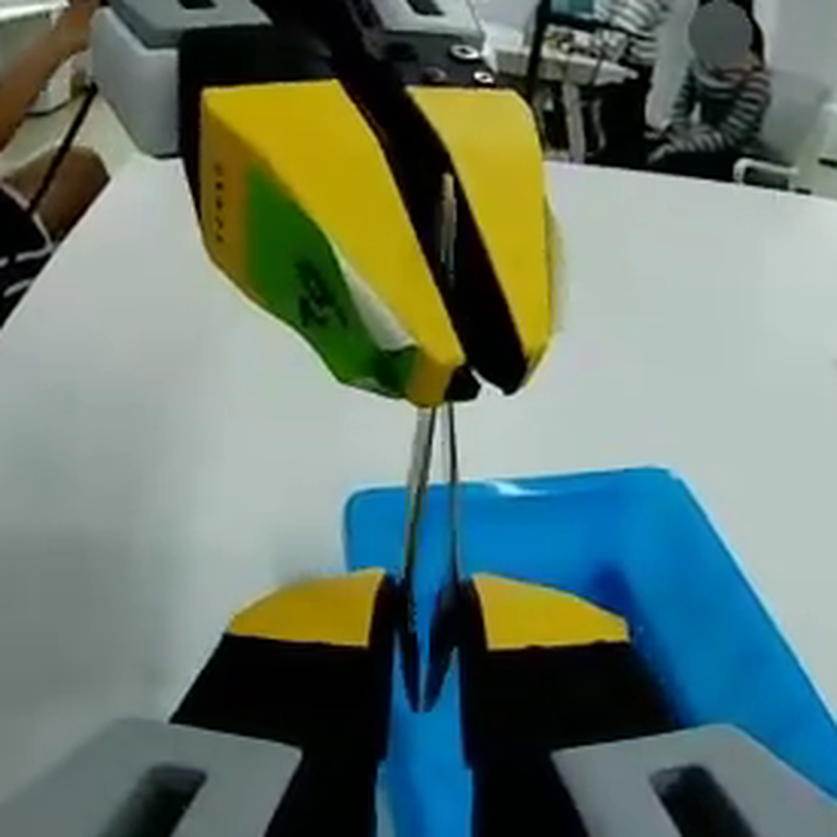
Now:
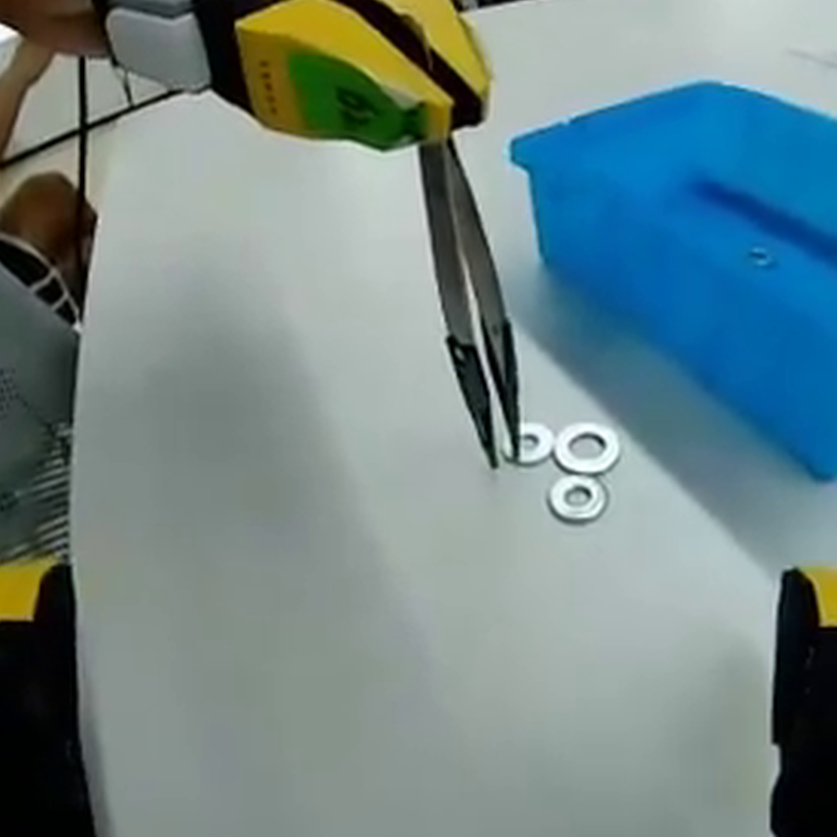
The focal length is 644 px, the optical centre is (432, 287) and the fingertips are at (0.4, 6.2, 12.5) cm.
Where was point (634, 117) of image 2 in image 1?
[548, 504]
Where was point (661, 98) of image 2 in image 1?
[597, 488]
